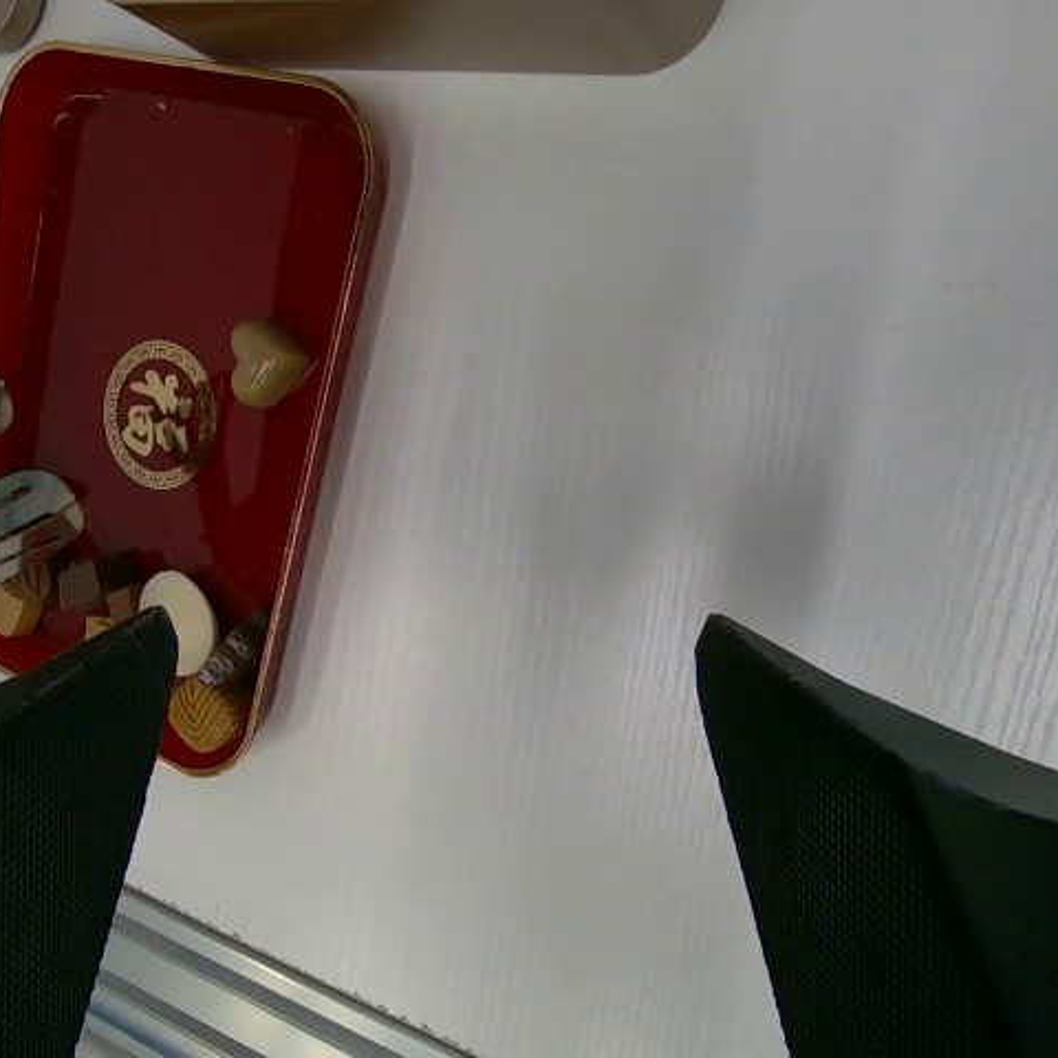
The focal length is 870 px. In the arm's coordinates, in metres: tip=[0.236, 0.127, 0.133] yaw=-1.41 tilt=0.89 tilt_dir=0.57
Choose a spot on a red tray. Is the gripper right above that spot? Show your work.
Red tray: at (173, 203)
Going straight down, the gripper lands at: (615, 562)
Offset right in the picture ≈ -0.164 m
Offset up in the picture ≈ 0.122 m
Picture right, in the arm's axes = (cos(yaw), sin(yaw)) = (cos(-1.41), sin(-1.41)) = (0.160, -0.987)
Picture up, in the arm's axes = (-sin(yaw), cos(yaw)) = (0.987, 0.160)
Move = offset right * picture right + offset up * picture up = -0.164 * (0.160, -0.987) + 0.122 * (0.987, 0.160) = (0.094, 0.181) m
Goal = tip + move = (0.236, 0.127) + (0.094, 0.181) = (0.330, 0.308) m
Distance to move = sqrt(0.094^2 + 0.181^2) = 0.204 m
Lined up (within 0.02 m)? 0.204 >= 0.02, so no
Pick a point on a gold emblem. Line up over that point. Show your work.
Gold emblem: at (159, 402)
Going straight down, the gripper lands at: (615, 562)
Offset right in the picture ≈ -0.173 m
Offset up in the picture ≈ 0.050 m
Picture right, in the arm's axes = (cos(yaw), sin(yaw)) = (cos(-1.41), sin(-1.41)) = (0.160, -0.987)
Picture up, in the arm's axes = (-sin(yaw), cos(yaw)) = (0.987, 0.160)
Move = offset right * picture right + offset up * picture up = -0.173 * (0.160, -0.987) + 0.050 * (0.987, 0.160) = (0.022, 0.179) m
Goal = tip + move = (0.236, 0.127) + (0.022, 0.179) = (0.258, 0.306) m
Distance to move = sqrt(0.022^2 + 0.179^2) = 0.180 m
Lined up to begin with (within 0.02 m)? 0.180 >= 0.02, so no
